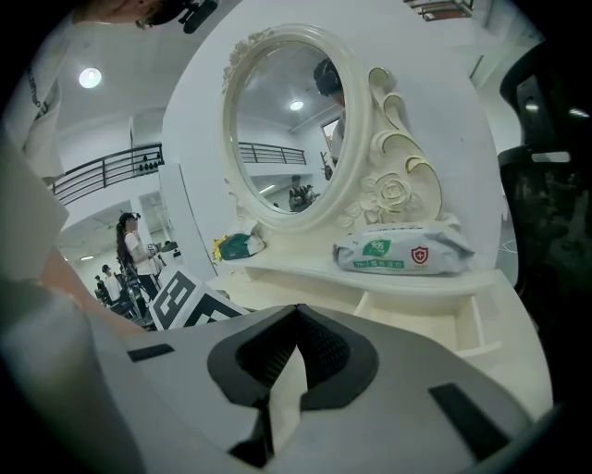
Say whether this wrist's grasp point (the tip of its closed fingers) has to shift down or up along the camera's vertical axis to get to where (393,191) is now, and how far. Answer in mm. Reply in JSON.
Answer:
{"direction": "up", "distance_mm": 130}

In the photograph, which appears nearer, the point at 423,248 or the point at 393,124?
the point at 423,248

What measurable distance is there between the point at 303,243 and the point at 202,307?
0.31 m

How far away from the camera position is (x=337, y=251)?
0.21m

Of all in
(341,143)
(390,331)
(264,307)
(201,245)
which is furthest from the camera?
(201,245)

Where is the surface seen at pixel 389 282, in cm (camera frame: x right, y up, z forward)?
(11.8, -5.7, 15.3)

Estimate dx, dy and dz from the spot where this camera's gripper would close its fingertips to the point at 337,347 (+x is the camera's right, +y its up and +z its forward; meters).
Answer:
(0.029, -0.006, -0.045)

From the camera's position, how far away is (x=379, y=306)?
0.630 feet

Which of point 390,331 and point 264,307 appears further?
point 264,307

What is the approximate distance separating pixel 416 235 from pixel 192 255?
1803mm

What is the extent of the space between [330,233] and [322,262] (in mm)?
93

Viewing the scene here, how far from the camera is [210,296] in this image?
0.11 meters

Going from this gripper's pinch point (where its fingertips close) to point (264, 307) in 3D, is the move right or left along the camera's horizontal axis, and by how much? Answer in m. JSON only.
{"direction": "left", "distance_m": 0.075}

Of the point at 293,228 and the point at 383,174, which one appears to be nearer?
the point at 383,174

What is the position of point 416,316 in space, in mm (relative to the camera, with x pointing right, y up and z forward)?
(180, -118, 154)

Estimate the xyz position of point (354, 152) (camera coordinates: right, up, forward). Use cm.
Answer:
(10.6, 15.5, 22.1)

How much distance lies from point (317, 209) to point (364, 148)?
0.525 ft

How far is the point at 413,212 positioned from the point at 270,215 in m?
0.38

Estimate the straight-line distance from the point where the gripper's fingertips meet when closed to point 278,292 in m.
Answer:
0.29

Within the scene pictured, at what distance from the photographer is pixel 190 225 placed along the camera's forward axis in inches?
53.01

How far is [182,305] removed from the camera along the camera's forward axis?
0.311 feet

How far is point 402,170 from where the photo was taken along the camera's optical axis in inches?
7.61

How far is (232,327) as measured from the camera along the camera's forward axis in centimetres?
7.1

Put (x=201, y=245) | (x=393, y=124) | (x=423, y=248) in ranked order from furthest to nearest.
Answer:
(x=201, y=245)
(x=393, y=124)
(x=423, y=248)

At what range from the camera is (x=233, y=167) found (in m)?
0.49

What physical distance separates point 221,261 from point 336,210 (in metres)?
0.53

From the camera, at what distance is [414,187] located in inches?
7.41
